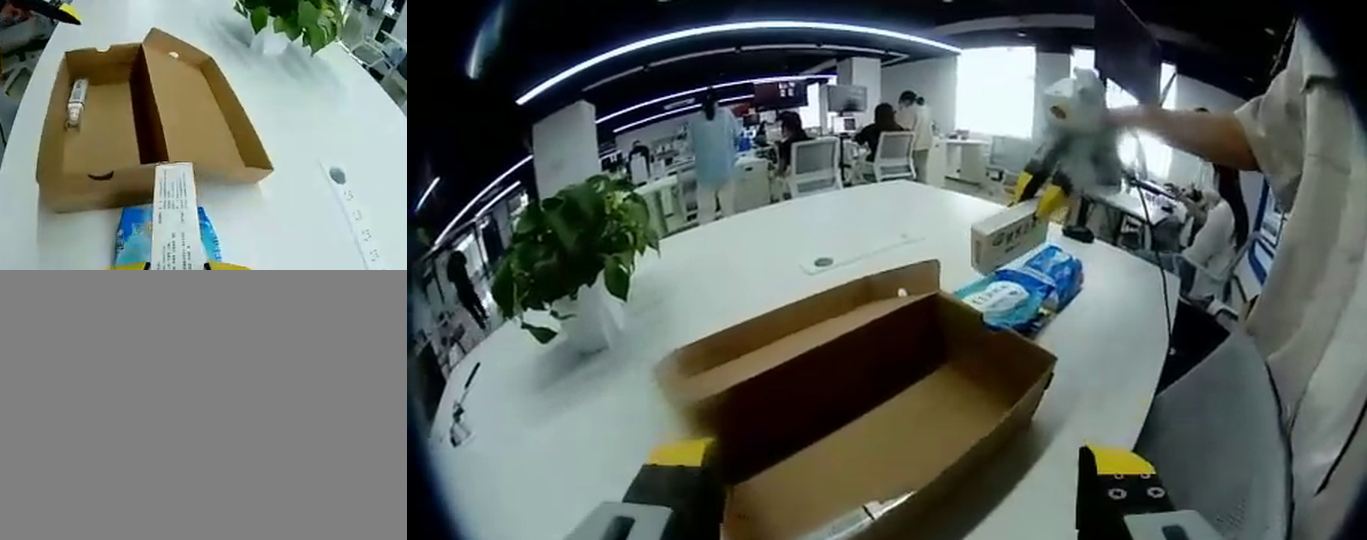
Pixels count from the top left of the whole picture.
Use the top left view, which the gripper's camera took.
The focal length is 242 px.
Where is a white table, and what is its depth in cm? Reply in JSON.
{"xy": [326, 93], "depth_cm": 55.6}
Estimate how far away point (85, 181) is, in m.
0.25
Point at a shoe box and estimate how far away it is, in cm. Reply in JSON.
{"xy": [141, 121], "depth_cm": 41.5}
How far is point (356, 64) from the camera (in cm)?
75.0
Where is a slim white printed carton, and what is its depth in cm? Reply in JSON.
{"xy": [174, 230], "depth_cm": 12.9}
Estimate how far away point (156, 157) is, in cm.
32.1
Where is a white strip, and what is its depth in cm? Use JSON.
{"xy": [360, 224], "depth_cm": 32.3}
